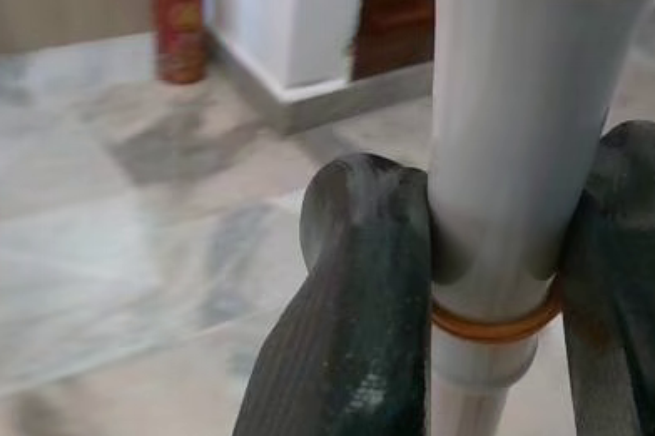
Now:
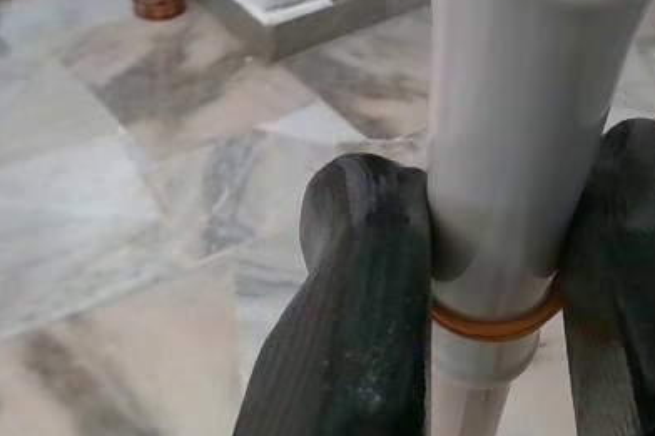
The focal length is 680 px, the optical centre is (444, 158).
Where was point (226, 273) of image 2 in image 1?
[222, 347]
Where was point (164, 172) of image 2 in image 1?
[170, 239]
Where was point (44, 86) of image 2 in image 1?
[61, 140]
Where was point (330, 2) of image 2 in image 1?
[346, 84]
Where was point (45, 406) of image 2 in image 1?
out of view
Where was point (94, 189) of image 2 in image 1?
[100, 250]
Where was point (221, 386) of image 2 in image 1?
out of view
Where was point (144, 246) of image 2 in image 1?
[144, 313]
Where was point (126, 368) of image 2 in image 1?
out of view
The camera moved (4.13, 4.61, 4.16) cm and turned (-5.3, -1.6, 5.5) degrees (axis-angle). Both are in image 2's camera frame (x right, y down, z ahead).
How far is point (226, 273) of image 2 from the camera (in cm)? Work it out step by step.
Match in image 1: (222, 347)
Lens distortion: small
Corrected for the turn = (222, 347) rotated by (5.3, 1.6, -5.5) degrees = (263, 298)
Shift in x = 263 - 226 = 37 px
Pixels from centre = 263 - 444 = -181 px
Depth = (focal length × move right - pixels from centre × move ahead) / shift = (680 × 4.13 - (-181) × 4.16) / 37 = (2808.4 - (-752.96)) / 37 = 3561.36 / 37 = 96.3 cm
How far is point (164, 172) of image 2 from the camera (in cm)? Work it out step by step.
Match in image 1: (170, 239)
Lens distortion: small
Corrected for the turn = (170, 239) rotated by (5.3, 1.6, -5.5) degrees = (200, 200)
Shift in x = 200 - 164 = 36 px
Pixels from centre = 200 - 444 = -244 px
Depth = (focal length × move right - pixels from centre × move ahead) / shift = (680 × 4.13 - (-244) × 4.16) / 36 = (2808.4 - (-1015.04)) / 36 = 3823.44 / 36 = 106.2 cm
